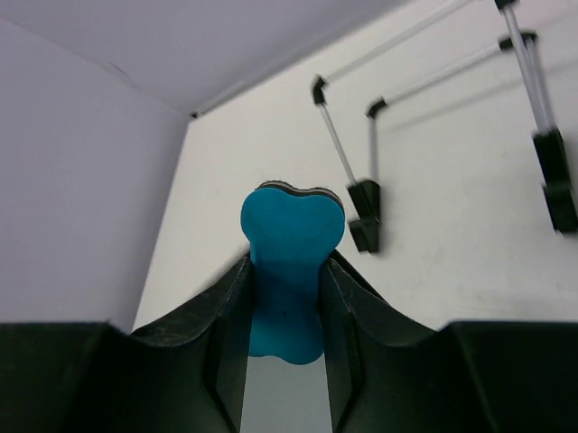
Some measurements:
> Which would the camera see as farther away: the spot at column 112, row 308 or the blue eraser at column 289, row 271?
the spot at column 112, row 308
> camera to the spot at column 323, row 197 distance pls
13.3 cm
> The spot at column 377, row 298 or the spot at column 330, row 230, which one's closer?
the spot at column 377, row 298
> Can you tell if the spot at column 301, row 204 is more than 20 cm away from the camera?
nope
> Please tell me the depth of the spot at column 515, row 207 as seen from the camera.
25.3 cm
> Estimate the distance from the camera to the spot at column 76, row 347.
3.5 cm
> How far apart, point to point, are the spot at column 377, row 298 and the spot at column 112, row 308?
72.7 cm
